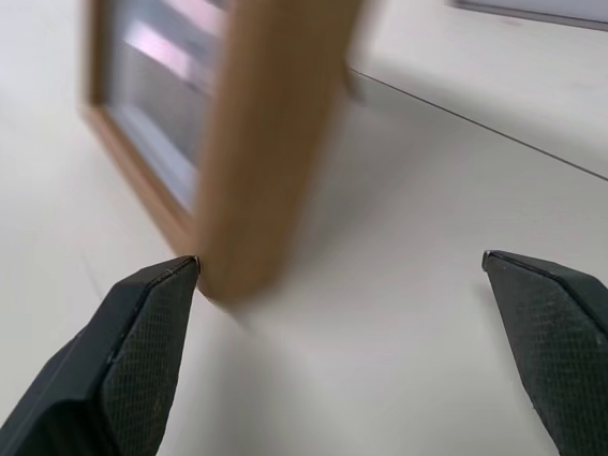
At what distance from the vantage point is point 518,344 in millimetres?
87

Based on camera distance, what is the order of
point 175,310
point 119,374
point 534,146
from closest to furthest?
point 119,374, point 175,310, point 534,146

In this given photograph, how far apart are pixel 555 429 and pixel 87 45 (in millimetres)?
212

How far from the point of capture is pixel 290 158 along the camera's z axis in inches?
3.83

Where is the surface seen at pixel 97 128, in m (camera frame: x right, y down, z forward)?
(-0.089, -0.043, 0.180)

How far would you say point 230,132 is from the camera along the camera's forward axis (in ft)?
0.296

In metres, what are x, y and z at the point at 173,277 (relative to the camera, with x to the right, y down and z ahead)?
(-0.026, 0.010, 0.085)

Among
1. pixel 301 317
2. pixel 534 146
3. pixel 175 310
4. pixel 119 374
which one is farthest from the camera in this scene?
pixel 534 146

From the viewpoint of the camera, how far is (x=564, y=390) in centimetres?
7.1

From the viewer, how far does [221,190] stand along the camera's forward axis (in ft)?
0.314

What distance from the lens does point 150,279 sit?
0.253 ft

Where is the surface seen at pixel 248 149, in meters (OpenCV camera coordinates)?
(-0.012, -0.017, 0.091)

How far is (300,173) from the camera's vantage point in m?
0.101

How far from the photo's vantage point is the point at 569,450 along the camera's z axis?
2.77 inches

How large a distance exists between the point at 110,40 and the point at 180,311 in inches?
5.37

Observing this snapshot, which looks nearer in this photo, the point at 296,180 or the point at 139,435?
the point at 139,435

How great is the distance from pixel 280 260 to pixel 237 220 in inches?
1.11

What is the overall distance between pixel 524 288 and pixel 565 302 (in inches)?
0.58

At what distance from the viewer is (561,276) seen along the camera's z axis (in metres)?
0.077

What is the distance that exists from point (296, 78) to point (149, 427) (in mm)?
71

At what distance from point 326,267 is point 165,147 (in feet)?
0.222

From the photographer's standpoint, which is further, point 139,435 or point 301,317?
point 301,317

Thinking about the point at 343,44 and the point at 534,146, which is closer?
the point at 343,44
